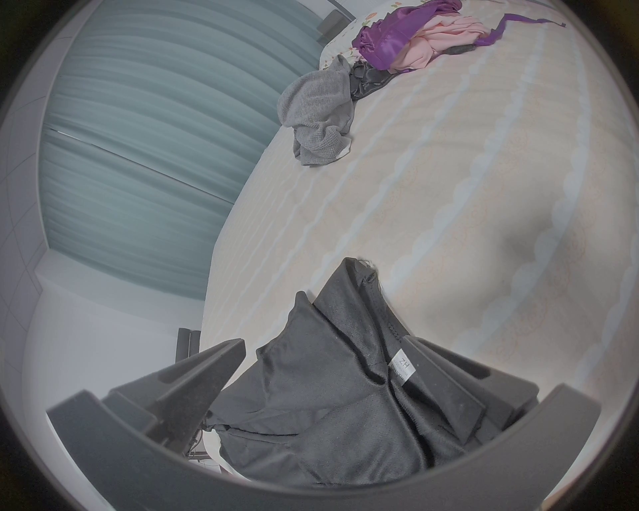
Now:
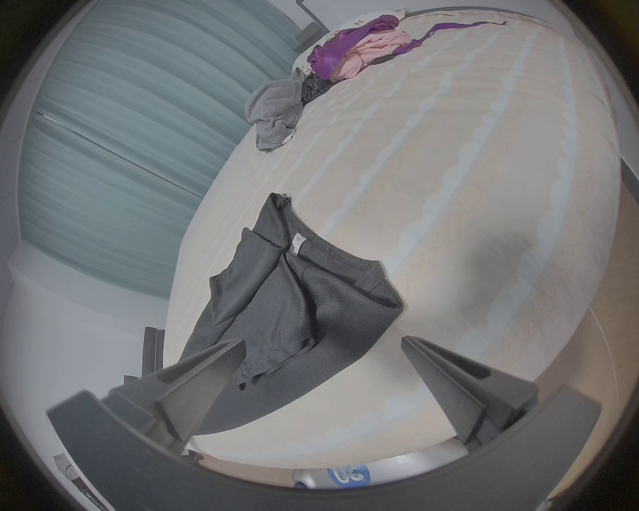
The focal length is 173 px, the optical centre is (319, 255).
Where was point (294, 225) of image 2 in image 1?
[393, 330]
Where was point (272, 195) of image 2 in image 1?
[346, 261]
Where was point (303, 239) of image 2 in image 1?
[413, 364]
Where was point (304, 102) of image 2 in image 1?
[354, 98]
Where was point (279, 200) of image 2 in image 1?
[359, 273]
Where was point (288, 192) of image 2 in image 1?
[368, 256]
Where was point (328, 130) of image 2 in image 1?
[422, 153]
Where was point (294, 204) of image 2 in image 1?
[386, 286]
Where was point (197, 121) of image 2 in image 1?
[220, 124]
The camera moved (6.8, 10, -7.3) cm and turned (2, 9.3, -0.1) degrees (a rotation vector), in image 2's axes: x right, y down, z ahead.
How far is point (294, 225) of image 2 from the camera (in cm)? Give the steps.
Match in image 1: (393, 330)
Lens distortion: too large to triangulate
Depth by eye ≈ 20.1 cm
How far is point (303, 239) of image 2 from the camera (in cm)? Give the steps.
Match in image 1: (413, 364)
Lens distortion: too large to triangulate
Depth by eye ≈ 18.4 cm
